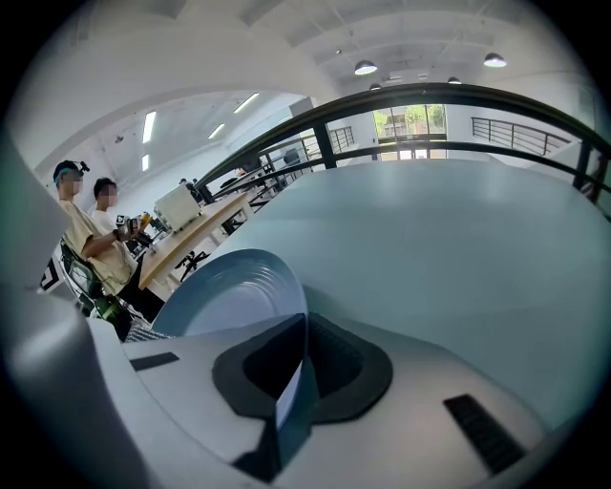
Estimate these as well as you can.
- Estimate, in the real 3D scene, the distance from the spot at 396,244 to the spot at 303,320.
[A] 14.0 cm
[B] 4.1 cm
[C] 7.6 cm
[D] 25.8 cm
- A
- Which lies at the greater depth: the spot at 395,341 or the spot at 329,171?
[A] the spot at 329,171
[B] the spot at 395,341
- A
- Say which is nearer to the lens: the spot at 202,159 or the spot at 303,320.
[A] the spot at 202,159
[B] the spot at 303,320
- B
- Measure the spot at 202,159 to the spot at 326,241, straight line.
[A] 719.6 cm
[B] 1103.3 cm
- A
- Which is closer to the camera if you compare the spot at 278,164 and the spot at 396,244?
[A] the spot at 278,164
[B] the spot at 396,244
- B
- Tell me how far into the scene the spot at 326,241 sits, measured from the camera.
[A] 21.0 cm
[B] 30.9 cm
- A
